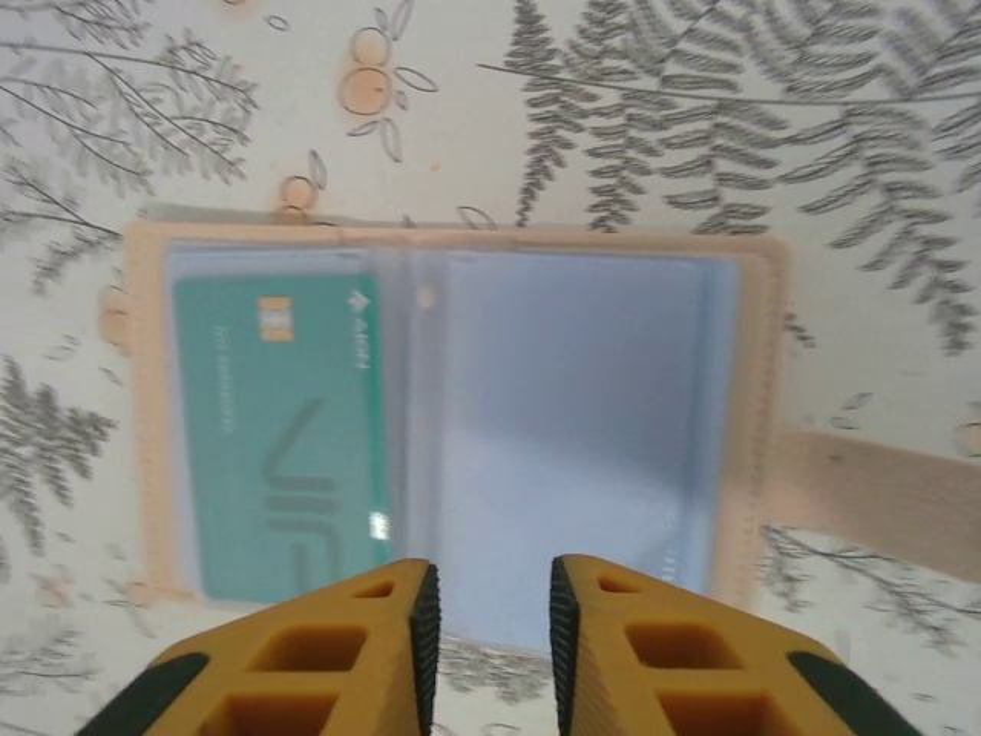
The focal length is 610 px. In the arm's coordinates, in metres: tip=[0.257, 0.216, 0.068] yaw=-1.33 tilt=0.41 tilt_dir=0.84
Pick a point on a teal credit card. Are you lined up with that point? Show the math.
Teal credit card: pixel (278, 351)
Where the gripper would land: (546, 486)
Gap right in the image: about -0.066 m
Gap up in the image: about 0.032 m
Image right, in the arm's axes = (cos(yaw), sin(yaw)) = (cos(-1.33), sin(-1.33)) = (0.238, -0.971)
Image up, in the arm's axes = (-sin(yaw), cos(yaw)) = (0.971, 0.238)
Move = gap right * image right + gap up * image up = -0.066 * (0.238, -0.971) + 0.032 * (0.971, 0.238) = (0.015, 0.072) m
New position = tip + move = (0.257, 0.216) + (0.015, 0.072) = (0.272, 0.288) m
Distance to move = sqrt(0.015^2 + 0.072^2) = 0.074 m
Lined up (within 0.02 m)? 0.074 >= 0.02, so no
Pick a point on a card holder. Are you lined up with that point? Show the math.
Card holder: pixel (577, 387)
Where the gripper would land: (546, 486)
Gap right in the image: about 0.007 m
Gap up in the image: about 0.024 m
Image right, in the arm's axes = (cos(yaw), sin(yaw)) = (cos(-1.33), sin(-1.33)) = (0.238, -0.971)
Image up, in the arm's axes = (-sin(yaw), cos(yaw)) = (0.971, 0.238)
Move = gap right * image right + gap up * image up = 0.007 * (0.238, -0.971) + 0.024 * (0.971, 0.238) = (0.025, -0.001) m
New position = tip + move = (0.257, 0.216) + (0.025, -0.001) = (0.282, 0.215) m
Distance to move = sqrt(0.025^2 + (-0.001)^2) = 0.025 m
Lined up (within 0.02 m)? 0.025 >= 0.02, so no
